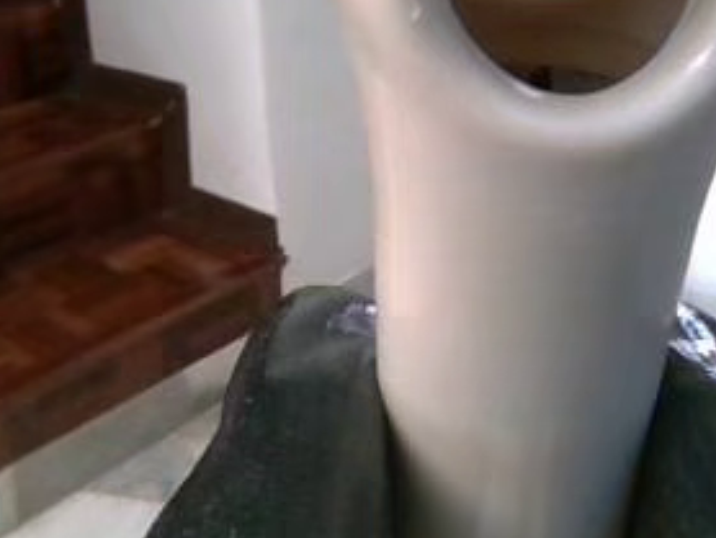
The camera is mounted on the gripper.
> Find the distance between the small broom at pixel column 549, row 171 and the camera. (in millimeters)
60 mm
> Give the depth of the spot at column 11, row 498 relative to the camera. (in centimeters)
123.1 cm
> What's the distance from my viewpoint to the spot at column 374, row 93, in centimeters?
6.4 cm
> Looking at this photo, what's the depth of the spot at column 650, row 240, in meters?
0.063 m
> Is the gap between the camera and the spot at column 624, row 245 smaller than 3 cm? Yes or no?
no
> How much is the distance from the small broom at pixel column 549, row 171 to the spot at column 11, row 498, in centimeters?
127.0 cm
